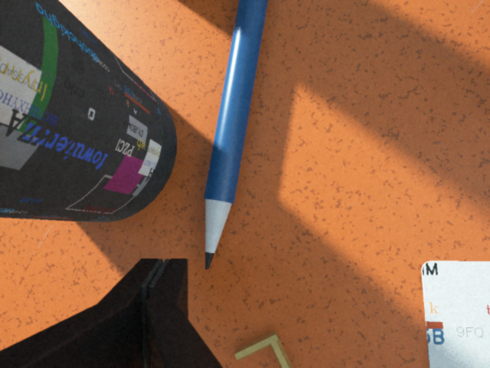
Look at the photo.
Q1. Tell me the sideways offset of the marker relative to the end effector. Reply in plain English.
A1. Looks like 2.2 centimeters right.

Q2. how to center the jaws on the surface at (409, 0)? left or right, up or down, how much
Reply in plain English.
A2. Approximately 8.9 centimeters right and 10.1 centimeters up.

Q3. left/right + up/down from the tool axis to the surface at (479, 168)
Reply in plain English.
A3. Move 10.7 centimeters right and 3.8 centimeters up to align with the surface at (479, 168).

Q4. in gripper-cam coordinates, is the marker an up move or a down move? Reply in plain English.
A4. I'd say up.

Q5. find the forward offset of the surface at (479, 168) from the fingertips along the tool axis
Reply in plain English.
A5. About 1.3 centimeters along the axis.

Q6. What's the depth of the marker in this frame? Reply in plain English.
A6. 12.2 centimeters.

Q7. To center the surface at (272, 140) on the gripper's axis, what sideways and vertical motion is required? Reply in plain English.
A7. Needs 3.7 centimeters right and 4.8 centimeters up to point at the surface at (272, 140).

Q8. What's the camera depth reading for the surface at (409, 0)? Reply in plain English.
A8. Around 13.0 centimeters.

